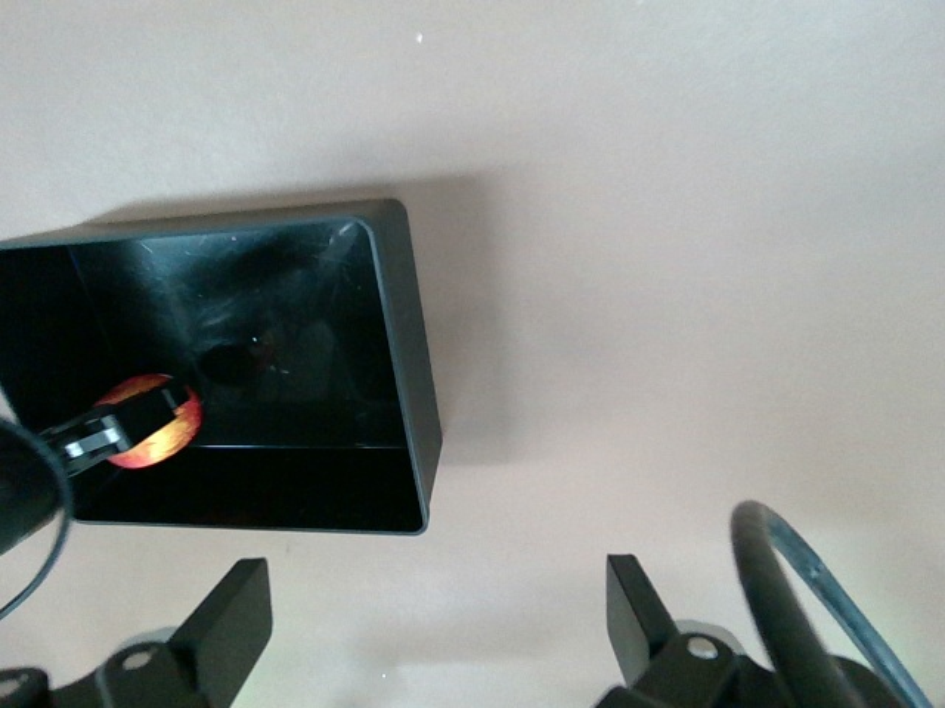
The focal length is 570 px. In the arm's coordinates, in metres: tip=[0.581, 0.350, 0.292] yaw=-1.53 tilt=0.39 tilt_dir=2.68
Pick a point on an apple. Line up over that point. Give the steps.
Apple: pixel (174, 435)
Where the gripper would land: (534, 261)
Offset right in the image ≈ -0.271 m
Offset up in the image ≈ -0.127 m
Image right, in the arm's axes = (cos(yaw), sin(yaw)) = (cos(-1.53), sin(-1.53)) = (0.041, -0.999)
Image up, in the arm's axes = (-sin(yaw), cos(yaw)) = (0.999, 0.041)
Move = offset right × image right + offset up × image up = -0.271 × (0.041, -0.999) + (-0.127) × (0.999, 0.041) = (-0.138, 0.266) m
Target = tip + move = (0.581, 0.350) + (-0.138, 0.266) = (0.443, 0.616) m
Length of the move = √((-0.138)² + 0.266²) = 0.300 m
Lined up already (within 0.02 m)? 0.300 ≥ 0.02, so no
